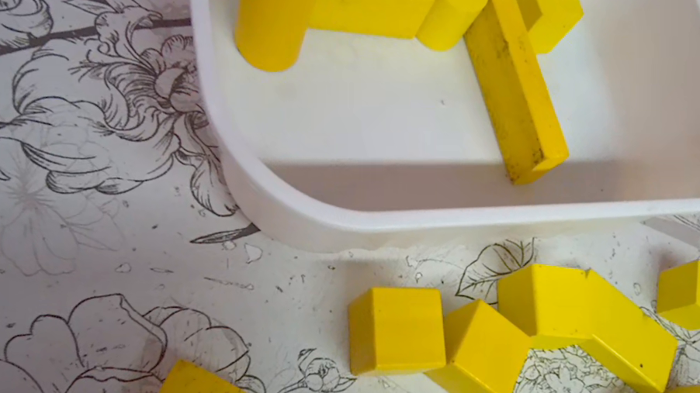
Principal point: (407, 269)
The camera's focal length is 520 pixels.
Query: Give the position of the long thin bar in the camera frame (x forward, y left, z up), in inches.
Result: 10.1, -2.5, 3.3
